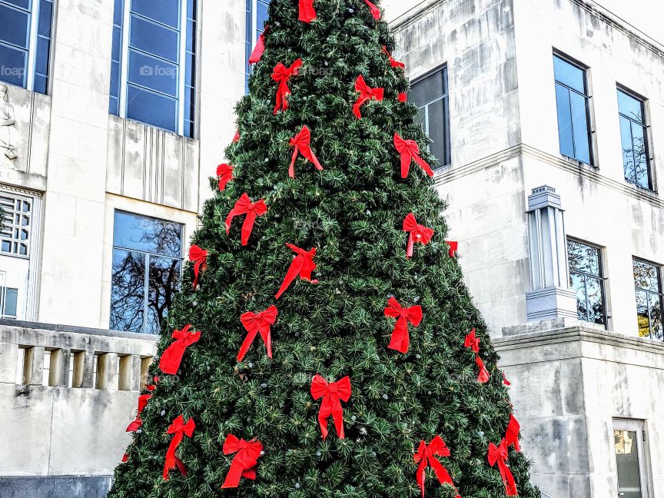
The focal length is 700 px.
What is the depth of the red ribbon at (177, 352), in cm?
443.8
